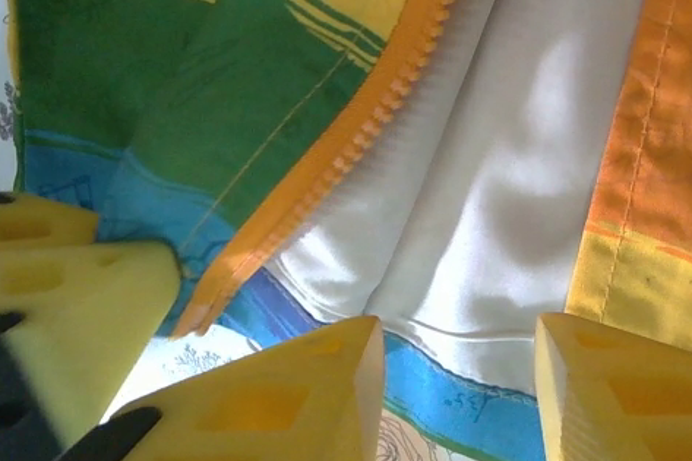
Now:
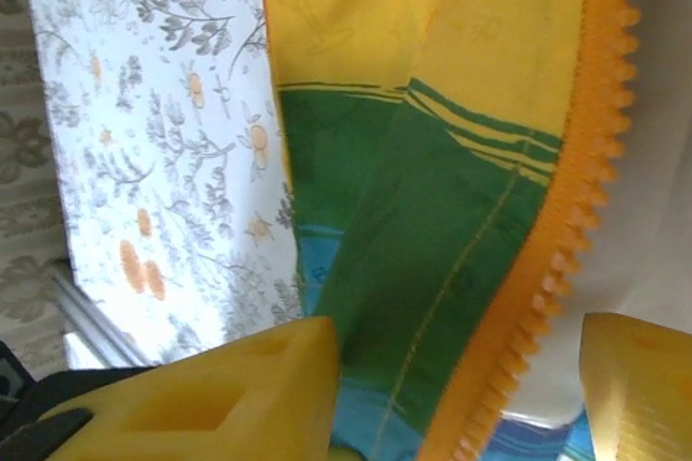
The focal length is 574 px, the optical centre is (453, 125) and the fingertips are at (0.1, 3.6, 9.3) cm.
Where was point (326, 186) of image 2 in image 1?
[68, 85]
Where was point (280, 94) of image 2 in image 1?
out of view
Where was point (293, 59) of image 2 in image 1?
out of view
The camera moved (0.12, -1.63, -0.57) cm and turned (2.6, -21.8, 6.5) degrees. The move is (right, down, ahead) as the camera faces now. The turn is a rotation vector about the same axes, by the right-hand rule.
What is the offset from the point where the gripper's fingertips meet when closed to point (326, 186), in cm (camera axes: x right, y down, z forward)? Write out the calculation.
In image 1: (68, 85)
Lens distortion: small
With the camera's turn undone = (68, 85) rotated by (-2.6, 21.8, -6.5) degrees = (330, 141)
Disparity in y = 141 − 186 = -45 px
Pixels from centre = 141 − 125 = 16 px
Depth = (focal length × move down − pixels from centre × move ahead) / disparity = (574 × (-1.63) − 16 × (-0.57)) / (-45) = (-935.62 − (-9.12)) / (-45) = -926.5 / (-45) = 20.6 cm
Right of the camera = (x − centre x) × depth / focal length = (326 − 453) × 20.6 / 574 = -4.6 cm
Down from the camera = (y − centre y) × depth / focal length = (186 − 125) × 20.6 / 574 = 2.2 cm
From the fingertips = (right, down, depth) − fingertips = (-4.6, 2.2, 20.6) − (0.1, 3.6, 9.3) = (-4.7, -1.4, 11.3) cm
Is that point where the fingertips would close? no
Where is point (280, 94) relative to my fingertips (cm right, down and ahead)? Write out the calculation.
In image 1: out of view, so can't triangulate
Estimated depth ≈ 19.4 cm
Right of the camera = (x − centre x) × depth / focal length = (280 − 453) × 19.4 / 574 = -5.8 cm
Down from the camera = (y − centre y) × depth / focal length = (94 − 125) × 19.4 / 574 = -1.0 cm
From the fingertips = (right, down, depth) − fingertips = (-5.8, -1.0, 19.4) − (0.1, 3.6, 9.3) = (-5.9, -4.6, 10.1) cm
Is that point where the fingertips would close? no
